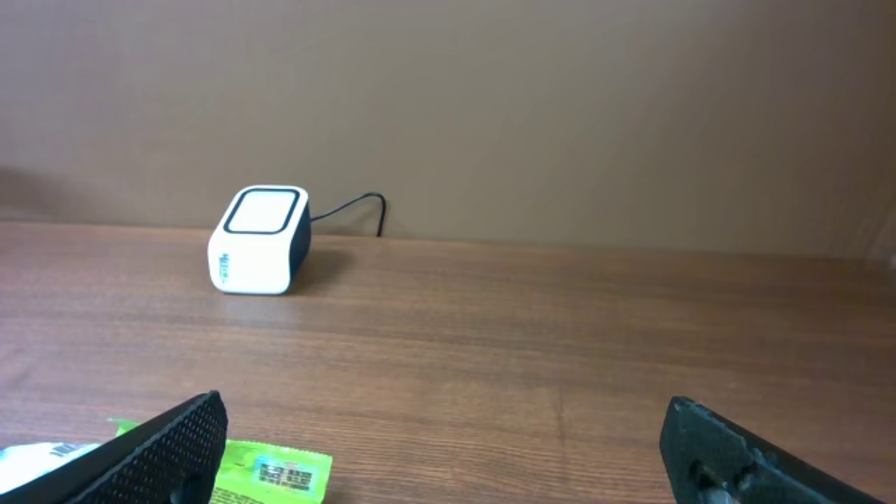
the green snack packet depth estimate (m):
0.27
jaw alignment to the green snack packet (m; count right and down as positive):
-0.10, 0.16
